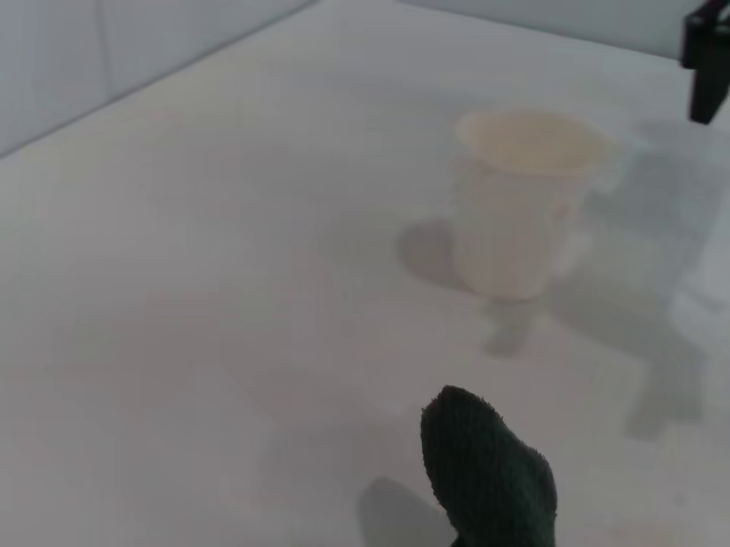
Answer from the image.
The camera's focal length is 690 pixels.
The physical width of the cup @ 522,203 comes out to 59 mm.
